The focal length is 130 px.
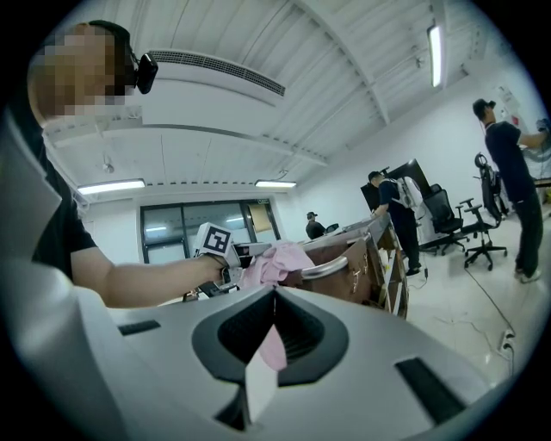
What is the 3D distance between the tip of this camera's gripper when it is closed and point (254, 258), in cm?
25.6

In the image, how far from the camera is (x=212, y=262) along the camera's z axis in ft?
0.980

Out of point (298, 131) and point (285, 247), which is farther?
point (298, 131)

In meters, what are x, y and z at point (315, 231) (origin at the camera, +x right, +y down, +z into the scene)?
(0.826, 0.249, 2.636)

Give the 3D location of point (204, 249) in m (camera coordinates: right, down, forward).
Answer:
(-0.162, 0.068, 0.269)

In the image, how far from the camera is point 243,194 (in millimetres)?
3494

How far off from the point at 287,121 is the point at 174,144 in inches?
73.34

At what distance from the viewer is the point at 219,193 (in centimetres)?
305.5

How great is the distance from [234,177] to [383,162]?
137.45 inches

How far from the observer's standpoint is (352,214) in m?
3.006

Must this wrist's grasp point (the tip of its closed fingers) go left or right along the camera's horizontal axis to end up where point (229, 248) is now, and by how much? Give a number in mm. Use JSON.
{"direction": "left", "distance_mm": 103}

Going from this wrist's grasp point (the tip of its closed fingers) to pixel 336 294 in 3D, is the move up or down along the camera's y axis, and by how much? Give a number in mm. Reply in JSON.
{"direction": "down", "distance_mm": 125}

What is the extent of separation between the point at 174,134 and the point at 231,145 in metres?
0.938

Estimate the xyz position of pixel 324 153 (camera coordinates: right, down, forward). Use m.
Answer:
(1.268, -1.727, 3.094)

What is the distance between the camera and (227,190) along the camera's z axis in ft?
10.210

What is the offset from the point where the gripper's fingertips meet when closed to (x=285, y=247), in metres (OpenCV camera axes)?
(0.034, 0.026, 0.252)

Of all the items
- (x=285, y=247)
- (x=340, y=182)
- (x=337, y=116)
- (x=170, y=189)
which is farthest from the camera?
(x=340, y=182)

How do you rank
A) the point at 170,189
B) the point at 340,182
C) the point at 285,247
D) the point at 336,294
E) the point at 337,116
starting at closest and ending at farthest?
the point at 336,294
the point at 285,247
the point at 337,116
the point at 170,189
the point at 340,182

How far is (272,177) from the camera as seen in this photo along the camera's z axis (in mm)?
3492

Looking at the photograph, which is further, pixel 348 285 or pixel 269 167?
pixel 269 167

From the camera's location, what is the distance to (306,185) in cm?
395.9

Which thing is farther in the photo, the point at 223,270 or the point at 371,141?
the point at 371,141

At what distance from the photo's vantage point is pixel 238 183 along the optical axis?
3278 millimetres

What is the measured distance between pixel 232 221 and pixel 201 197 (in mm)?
988

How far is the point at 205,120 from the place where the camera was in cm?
115.9

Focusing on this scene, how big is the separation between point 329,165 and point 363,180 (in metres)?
1.037

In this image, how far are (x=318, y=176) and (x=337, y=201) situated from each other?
0.937 metres
